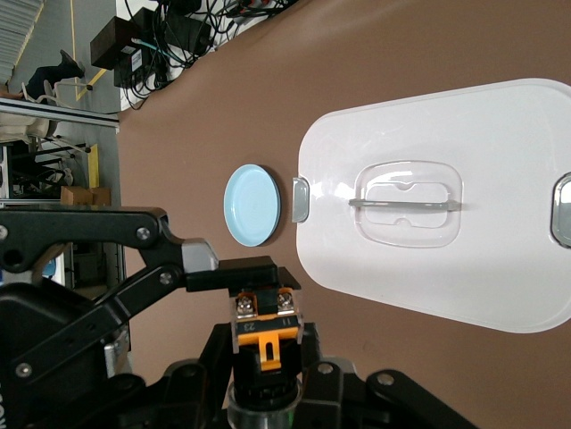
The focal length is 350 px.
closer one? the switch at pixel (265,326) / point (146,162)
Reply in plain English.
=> In the comparison between the switch at pixel (265,326) and point (146,162), the closer to the camera is the switch at pixel (265,326).
